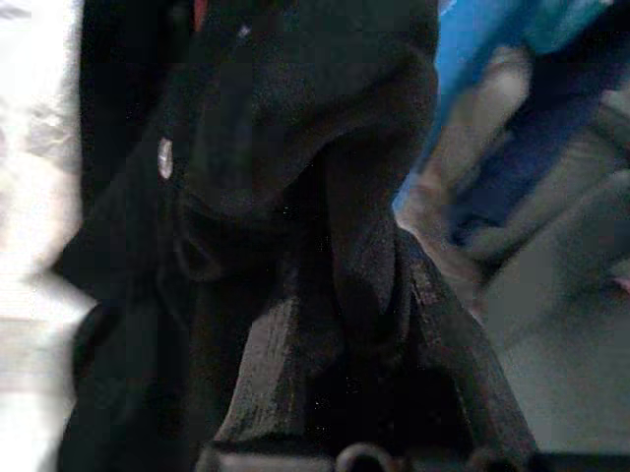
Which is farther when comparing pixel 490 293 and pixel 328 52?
pixel 490 293

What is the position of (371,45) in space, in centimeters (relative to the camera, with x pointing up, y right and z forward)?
(2.9, 0.9, 6.2)

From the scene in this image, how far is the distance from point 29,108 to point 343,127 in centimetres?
117.1

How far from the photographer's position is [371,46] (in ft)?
0.203

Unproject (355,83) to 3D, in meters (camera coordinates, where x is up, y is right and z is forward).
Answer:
(0.023, 0.006, 0.062)

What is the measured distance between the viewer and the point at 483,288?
0.907 metres

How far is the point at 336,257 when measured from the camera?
6.6cm

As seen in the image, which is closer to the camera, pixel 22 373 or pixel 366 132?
pixel 366 132

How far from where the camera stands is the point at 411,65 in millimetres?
63

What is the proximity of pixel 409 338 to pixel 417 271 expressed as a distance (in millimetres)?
11

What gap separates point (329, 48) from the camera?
0.062m

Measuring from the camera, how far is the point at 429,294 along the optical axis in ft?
0.211

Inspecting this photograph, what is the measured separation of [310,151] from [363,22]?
0.022m

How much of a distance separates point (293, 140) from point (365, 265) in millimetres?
23

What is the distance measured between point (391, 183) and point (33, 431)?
0.793 meters

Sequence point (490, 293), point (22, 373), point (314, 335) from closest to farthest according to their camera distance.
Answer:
1. point (314, 335)
2. point (22, 373)
3. point (490, 293)

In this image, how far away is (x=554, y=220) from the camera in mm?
784

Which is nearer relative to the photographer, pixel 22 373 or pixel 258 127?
pixel 258 127

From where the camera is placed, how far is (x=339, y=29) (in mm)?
62

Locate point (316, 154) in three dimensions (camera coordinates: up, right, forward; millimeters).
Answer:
(13, 0, 66)

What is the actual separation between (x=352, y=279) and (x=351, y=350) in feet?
0.038

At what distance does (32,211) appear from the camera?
2.698 ft

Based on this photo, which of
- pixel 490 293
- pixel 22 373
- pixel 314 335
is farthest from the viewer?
pixel 490 293
